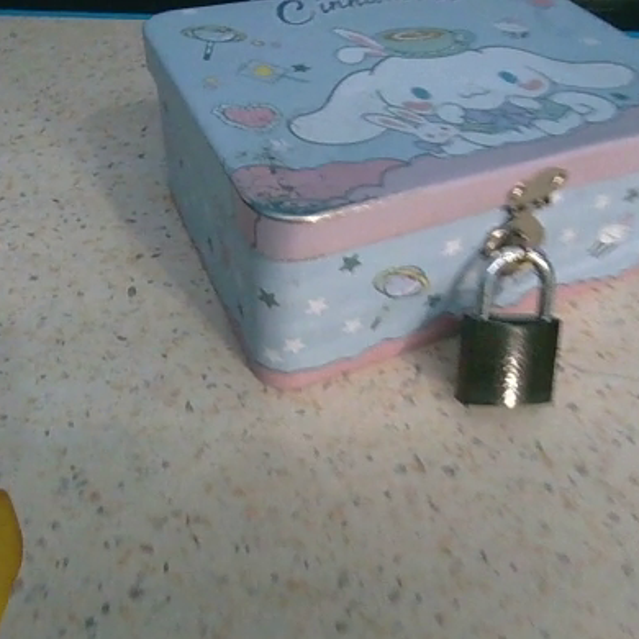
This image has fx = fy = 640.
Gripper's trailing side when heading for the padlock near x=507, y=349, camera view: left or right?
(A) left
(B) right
A
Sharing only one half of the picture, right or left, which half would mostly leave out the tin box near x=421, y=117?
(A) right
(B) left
B
